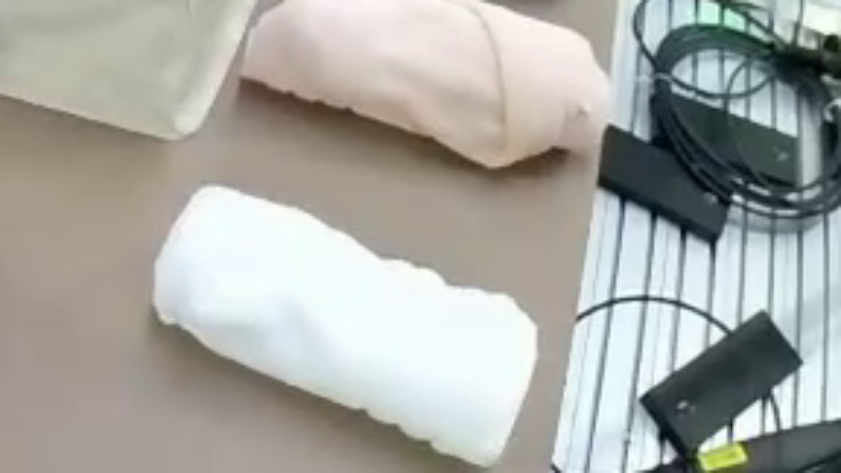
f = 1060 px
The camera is 56.3 centimetres above the work surface.
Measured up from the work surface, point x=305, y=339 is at 6.6 centimetres.
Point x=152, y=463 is 0.0 centimetres above the work surface.
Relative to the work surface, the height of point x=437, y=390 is 6.8 centimetres.
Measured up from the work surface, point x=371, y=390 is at 5.6 centimetres.
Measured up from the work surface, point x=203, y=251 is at 7.4 centimetres.
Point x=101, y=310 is 0.0 centimetres above the work surface.
